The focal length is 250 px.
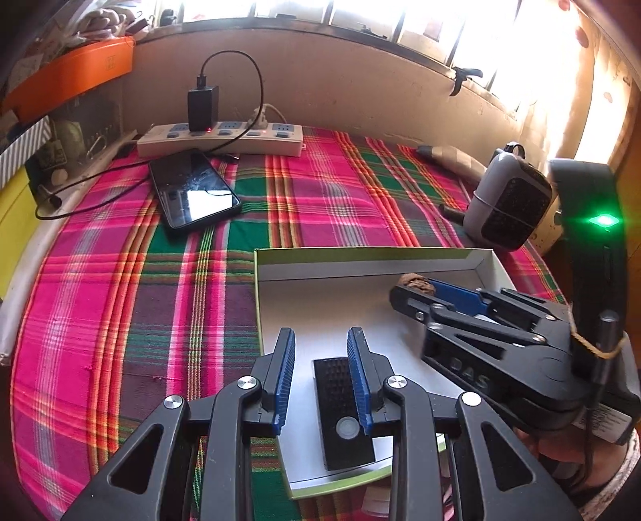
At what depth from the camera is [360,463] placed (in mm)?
99

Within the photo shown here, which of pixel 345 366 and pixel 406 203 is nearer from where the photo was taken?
pixel 345 366

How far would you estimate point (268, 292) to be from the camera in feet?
0.586

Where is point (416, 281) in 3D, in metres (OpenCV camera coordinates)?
(0.073, 0.007, 0.179)

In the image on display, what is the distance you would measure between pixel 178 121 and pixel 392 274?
48.0 centimetres

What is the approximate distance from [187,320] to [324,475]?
13.5 centimetres

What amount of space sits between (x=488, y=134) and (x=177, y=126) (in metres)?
0.705

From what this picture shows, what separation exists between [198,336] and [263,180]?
0.626ft

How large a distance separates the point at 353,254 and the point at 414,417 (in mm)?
133

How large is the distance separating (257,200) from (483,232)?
10.94 inches

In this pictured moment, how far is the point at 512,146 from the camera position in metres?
0.227

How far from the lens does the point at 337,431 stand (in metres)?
0.108

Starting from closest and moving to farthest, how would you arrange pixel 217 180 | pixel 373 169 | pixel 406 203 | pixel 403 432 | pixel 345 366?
pixel 403 432
pixel 345 366
pixel 217 180
pixel 406 203
pixel 373 169

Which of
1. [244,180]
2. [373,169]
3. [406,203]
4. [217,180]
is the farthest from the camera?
[373,169]

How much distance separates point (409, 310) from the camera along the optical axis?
15.3cm

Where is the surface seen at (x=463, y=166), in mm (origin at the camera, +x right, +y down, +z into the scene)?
(280, -208, 394)

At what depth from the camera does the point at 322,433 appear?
10.9 cm

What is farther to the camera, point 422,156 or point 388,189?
point 422,156

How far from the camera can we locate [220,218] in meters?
0.214

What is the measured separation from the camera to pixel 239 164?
0.934 ft

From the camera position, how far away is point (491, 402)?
73 mm

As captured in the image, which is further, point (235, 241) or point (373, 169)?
point (373, 169)

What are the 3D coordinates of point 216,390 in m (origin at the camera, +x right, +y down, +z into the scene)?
(-0.064, 0.072, 0.129)
